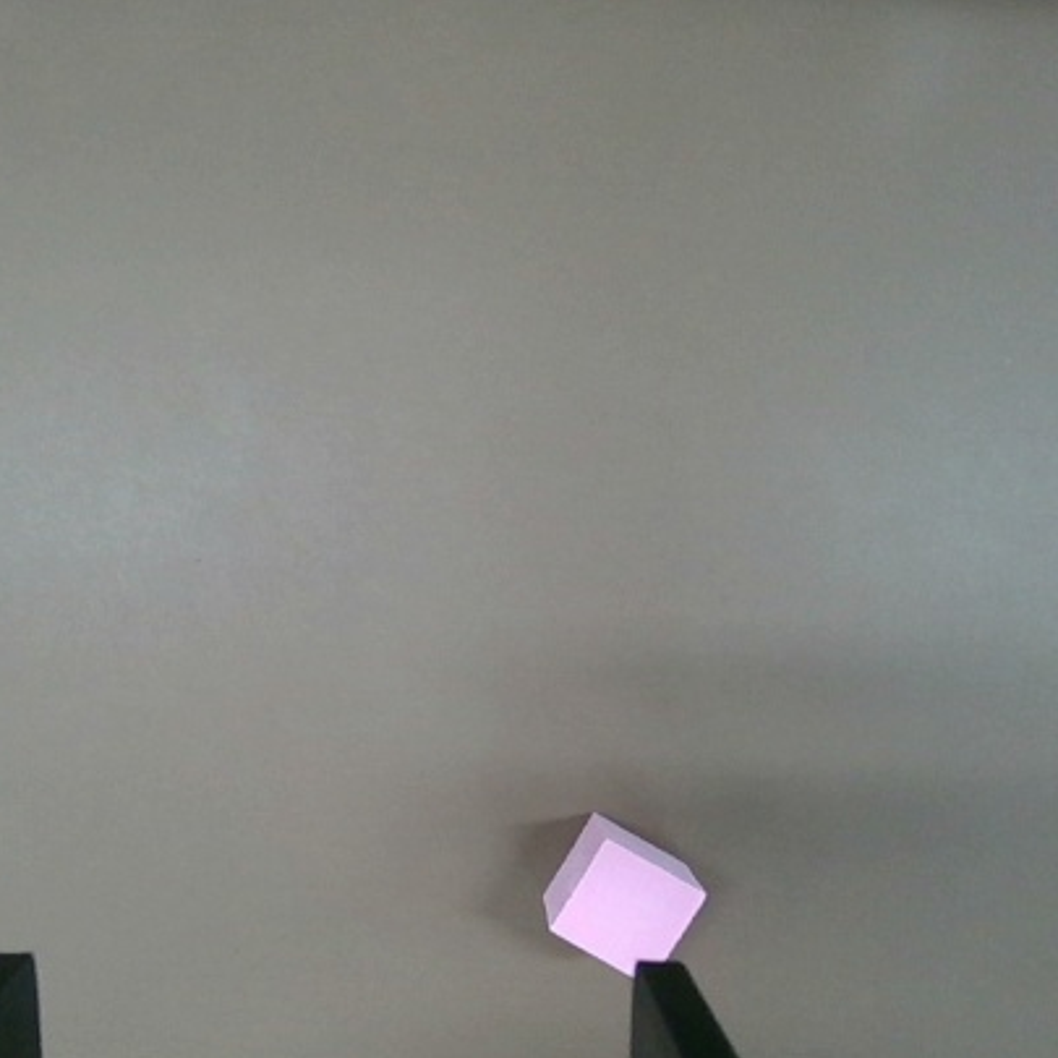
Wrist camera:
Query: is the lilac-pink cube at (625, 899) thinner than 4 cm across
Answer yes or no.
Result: no
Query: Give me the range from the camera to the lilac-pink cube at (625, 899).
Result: around 0.546 m
